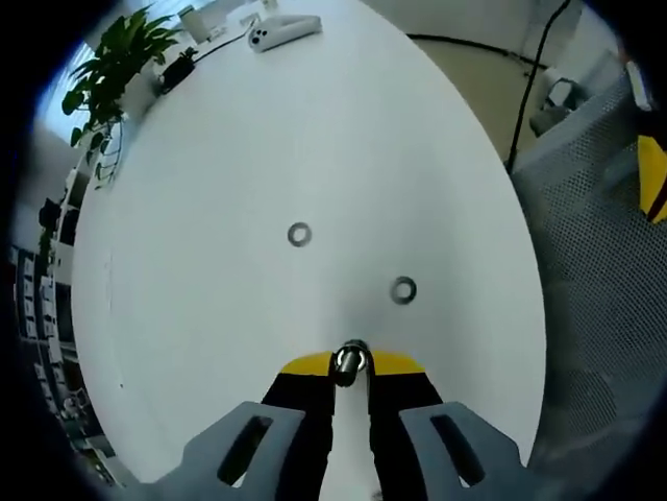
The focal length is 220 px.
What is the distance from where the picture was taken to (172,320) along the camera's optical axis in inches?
6.74

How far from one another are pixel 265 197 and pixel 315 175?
0.157 feet

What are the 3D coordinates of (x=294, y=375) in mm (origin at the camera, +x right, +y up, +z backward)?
(-22, -51, -80)

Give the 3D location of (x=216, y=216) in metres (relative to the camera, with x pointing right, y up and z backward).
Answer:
(-0.127, 0.036, -0.184)

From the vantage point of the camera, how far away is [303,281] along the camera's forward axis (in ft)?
0.527

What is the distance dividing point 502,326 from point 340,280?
13.4 cm

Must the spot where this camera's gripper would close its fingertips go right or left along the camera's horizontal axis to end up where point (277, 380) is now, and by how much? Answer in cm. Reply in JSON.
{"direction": "left", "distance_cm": 2.6}

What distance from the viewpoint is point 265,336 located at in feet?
0.512

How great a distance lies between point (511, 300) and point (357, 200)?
147 millimetres

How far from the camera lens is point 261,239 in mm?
172

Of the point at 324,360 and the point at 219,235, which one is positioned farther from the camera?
the point at 219,235

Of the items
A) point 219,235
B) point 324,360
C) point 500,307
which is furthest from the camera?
point 219,235

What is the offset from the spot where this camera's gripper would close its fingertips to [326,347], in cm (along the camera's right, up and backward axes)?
(-1.2, -1.7, -2.5)

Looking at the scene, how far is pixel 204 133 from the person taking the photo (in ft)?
0.714

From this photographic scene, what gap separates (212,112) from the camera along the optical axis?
0.227 m

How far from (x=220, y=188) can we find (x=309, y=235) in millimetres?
115

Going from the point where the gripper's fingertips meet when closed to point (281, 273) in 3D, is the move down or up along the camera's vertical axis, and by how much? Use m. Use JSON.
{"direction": "up", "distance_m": 0.035}

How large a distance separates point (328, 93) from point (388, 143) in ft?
0.334

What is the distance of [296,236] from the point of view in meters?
0.168

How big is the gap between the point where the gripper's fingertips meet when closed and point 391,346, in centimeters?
4.1

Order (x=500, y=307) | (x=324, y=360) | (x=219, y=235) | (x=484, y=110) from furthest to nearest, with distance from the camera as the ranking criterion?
(x=484, y=110)
(x=219, y=235)
(x=500, y=307)
(x=324, y=360)

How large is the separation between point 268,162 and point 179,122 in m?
0.259

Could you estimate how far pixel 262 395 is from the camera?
0.482 feet

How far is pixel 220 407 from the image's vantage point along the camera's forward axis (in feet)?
0.484

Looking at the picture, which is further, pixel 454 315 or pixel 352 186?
pixel 352 186

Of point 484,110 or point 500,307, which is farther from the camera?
point 484,110

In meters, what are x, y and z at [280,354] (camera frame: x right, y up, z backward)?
(-0.051, -0.078, -0.152)
